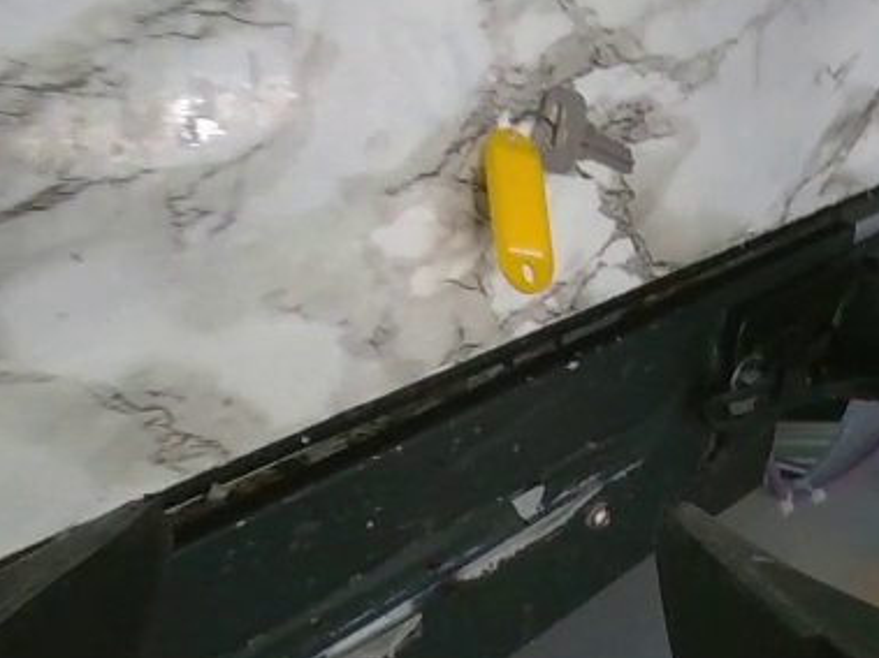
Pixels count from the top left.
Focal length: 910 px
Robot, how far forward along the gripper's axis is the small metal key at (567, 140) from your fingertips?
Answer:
16.3 centimetres
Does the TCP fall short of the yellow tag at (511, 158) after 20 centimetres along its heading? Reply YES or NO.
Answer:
NO
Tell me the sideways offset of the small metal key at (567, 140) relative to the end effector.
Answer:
right: 4.4 centimetres
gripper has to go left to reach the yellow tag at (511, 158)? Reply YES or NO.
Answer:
NO
